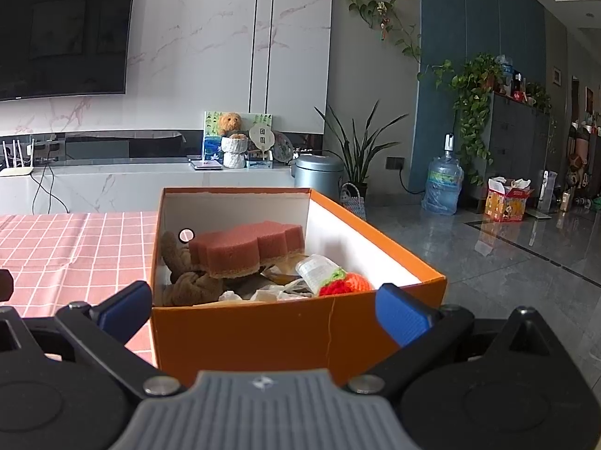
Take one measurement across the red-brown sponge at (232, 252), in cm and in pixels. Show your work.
Actual size ≈ 12.7 cm
Opposite edges: (191, 261), (303, 237)
Apparent size = √((303 − 191)² + (261 − 237)²) = 115 px
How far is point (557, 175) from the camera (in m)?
2.676
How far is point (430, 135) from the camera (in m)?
2.377
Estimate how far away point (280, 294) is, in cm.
33.9
